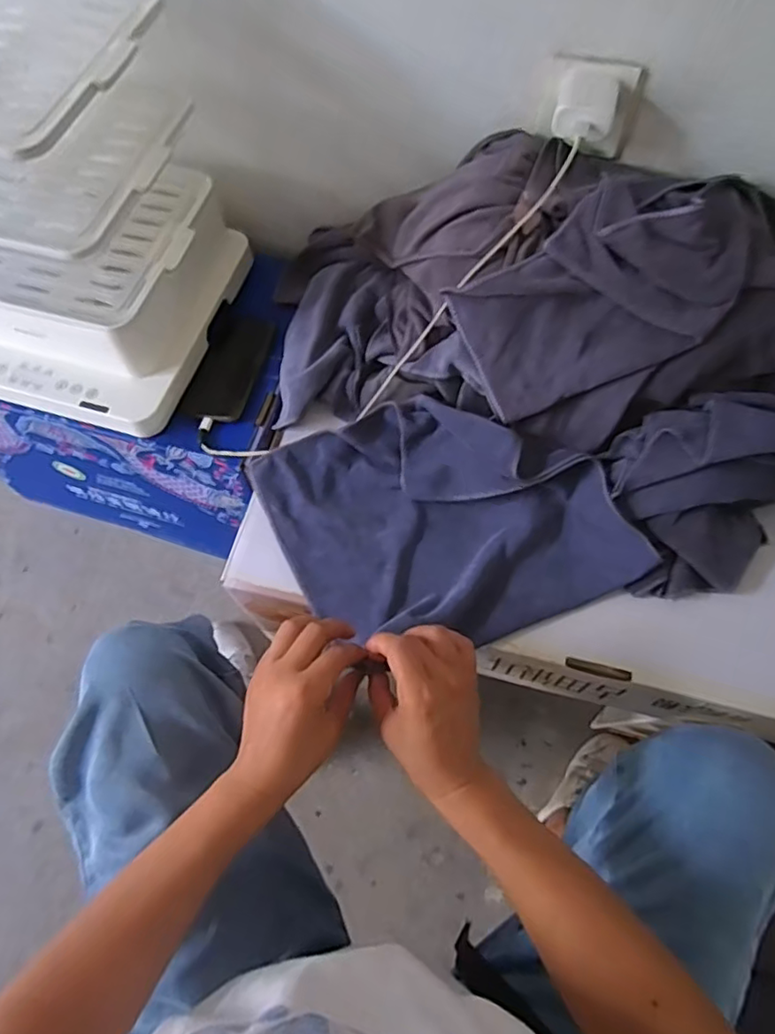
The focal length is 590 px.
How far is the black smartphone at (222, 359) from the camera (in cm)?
80.3
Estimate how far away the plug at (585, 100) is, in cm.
55.1
